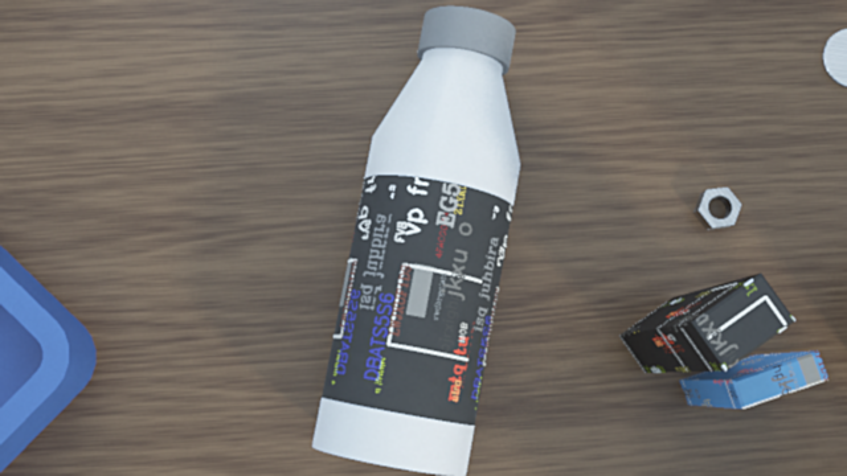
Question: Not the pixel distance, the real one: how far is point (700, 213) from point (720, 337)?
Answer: 9.3 cm

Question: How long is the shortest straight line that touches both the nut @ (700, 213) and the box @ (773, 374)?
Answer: 4.4 cm

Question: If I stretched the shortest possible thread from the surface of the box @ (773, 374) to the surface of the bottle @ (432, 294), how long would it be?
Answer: 6.8 cm

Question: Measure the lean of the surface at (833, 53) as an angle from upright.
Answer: 89 degrees

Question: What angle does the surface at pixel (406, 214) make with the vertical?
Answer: 69 degrees

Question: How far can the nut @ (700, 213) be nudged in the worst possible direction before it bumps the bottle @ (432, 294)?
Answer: 6.5 cm

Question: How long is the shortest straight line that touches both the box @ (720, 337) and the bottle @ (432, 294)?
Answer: 4.5 cm

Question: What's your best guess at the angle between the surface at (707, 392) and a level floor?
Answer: 90 degrees

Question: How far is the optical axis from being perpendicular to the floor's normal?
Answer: 82 degrees

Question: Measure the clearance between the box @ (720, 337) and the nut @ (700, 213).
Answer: 2.6 cm

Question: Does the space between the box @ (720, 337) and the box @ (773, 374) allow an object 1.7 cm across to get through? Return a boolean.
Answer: false

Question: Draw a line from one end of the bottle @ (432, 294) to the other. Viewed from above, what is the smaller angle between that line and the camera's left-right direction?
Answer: 80 degrees

